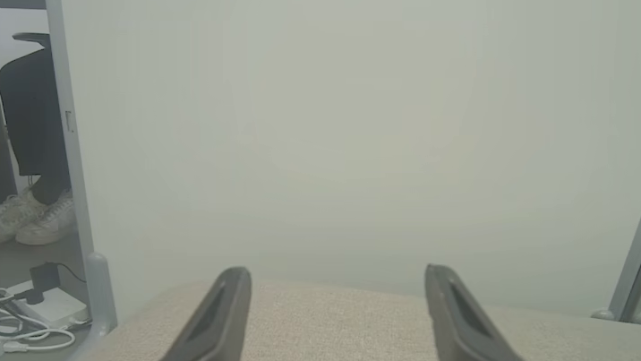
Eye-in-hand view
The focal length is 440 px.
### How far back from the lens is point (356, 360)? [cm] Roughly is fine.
36 cm.

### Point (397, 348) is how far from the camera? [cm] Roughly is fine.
38 cm.

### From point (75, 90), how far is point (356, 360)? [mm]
689 mm.

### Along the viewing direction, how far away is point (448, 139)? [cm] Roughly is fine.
71 cm.

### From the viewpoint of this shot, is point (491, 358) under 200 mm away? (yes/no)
Yes.

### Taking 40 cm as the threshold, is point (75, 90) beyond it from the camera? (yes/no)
Yes.

